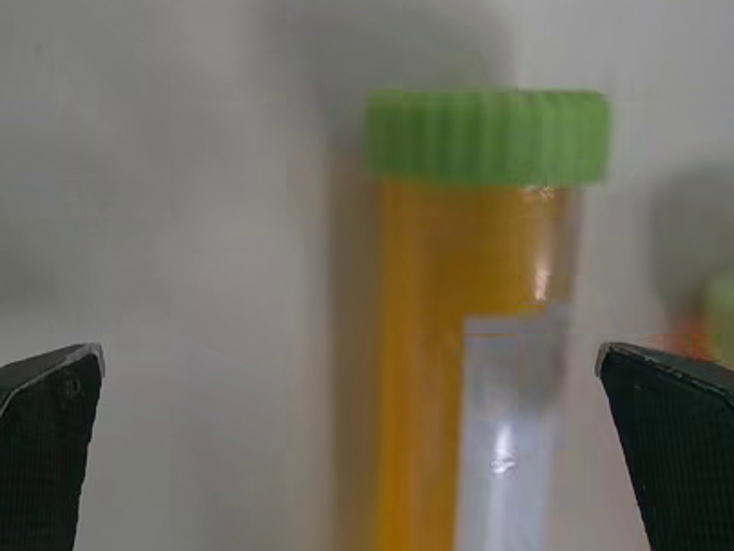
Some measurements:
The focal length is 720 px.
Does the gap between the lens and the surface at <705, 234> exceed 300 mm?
no
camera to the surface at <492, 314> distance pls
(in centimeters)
~11.0 cm
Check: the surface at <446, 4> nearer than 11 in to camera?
yes
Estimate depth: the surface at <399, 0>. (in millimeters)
~119 mm
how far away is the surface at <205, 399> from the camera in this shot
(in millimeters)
~123 mm
